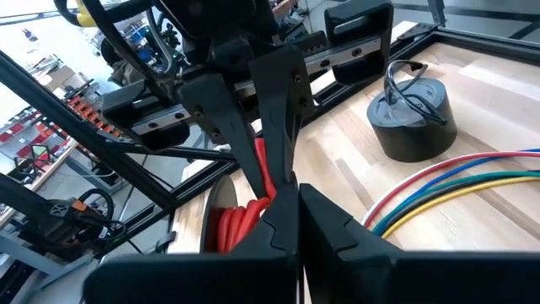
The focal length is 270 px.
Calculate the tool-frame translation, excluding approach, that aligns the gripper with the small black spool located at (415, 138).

The in-plane displacement from the gripper axis to the small black spool located at (415, 138) amounts to 7.2in right and 2.2in down.

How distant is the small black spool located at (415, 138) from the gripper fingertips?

Measured from the fingertips, the small black spool located at (415, 138) is 12.3in away.

